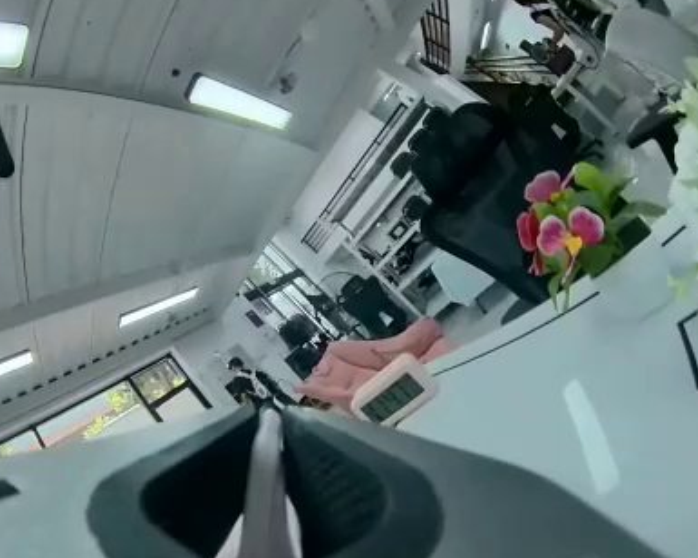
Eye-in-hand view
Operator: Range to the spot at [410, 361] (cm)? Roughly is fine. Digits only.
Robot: 44
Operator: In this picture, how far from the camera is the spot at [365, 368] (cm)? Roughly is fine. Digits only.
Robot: 171
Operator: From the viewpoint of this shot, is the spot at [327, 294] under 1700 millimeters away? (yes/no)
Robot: no
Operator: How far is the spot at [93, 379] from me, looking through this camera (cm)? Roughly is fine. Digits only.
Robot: 271
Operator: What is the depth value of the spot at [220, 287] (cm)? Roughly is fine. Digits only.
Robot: 422
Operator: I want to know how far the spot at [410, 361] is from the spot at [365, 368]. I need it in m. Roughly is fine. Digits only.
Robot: 1.34
